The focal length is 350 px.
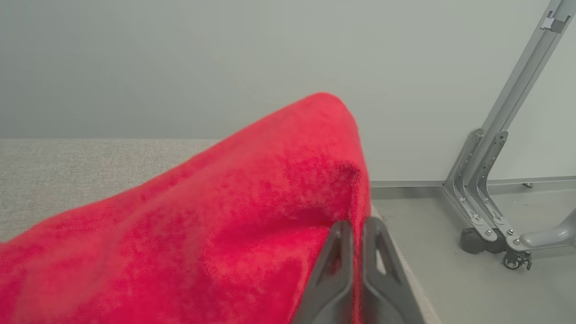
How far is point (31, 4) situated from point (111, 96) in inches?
5.75

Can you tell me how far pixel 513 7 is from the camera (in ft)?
2.039

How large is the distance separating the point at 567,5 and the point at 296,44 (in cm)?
53.3

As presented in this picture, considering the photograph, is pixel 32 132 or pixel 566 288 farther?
pixel 566 288

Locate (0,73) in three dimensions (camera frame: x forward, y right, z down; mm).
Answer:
(566, -399, -121)

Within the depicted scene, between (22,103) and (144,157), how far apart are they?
0.408 metres

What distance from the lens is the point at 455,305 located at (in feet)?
2.088

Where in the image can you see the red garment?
[180,283]

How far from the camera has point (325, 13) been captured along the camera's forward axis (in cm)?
58.5

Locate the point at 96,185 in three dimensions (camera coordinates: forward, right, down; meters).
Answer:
(0.267, -0.131, 0.017)

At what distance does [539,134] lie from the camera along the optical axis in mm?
816

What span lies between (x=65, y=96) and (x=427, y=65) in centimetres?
61.0

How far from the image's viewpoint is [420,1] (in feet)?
1.949

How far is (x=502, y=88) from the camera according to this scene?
2.390 feet

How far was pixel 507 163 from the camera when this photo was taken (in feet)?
2.824

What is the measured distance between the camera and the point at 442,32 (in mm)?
632

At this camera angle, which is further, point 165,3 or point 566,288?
point 566,288

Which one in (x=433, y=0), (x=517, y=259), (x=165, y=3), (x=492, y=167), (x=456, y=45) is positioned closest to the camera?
(x=165, y=3)
